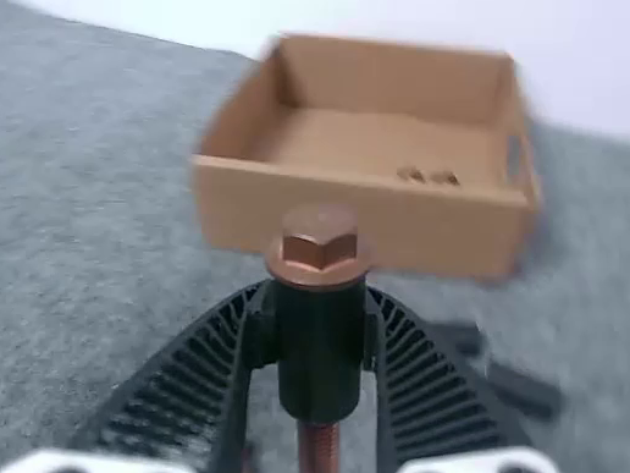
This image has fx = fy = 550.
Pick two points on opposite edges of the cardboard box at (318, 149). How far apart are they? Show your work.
Real size ~ 19.8 cm
Endpoints: (203, 138), (533, 170)
Apparent size = sqrt((533 - 203)**2 + (170 - 138)**2) = 332 px
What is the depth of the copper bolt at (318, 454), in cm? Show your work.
Real size ~ 1.0 cm
Endpoints: (298, 454), (338, 454)
Apparent size = 338 - 298 = 40 px
Depth = focal length * real size / apparent size = 550 * 1.0 / 40 = 13.8 cm
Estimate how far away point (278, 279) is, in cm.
11.2
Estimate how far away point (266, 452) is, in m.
0.250
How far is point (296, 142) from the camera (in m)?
0.438
